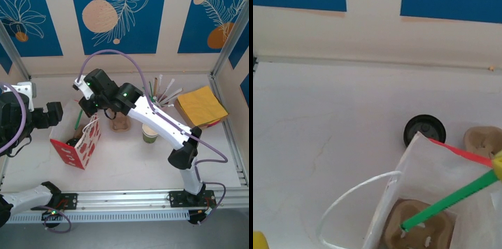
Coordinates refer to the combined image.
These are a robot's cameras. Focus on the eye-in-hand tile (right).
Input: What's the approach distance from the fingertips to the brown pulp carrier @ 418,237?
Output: 312mm
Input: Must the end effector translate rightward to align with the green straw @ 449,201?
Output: yes
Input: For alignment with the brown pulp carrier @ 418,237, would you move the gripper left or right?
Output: right
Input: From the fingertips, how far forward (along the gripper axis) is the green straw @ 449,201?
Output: 171mm
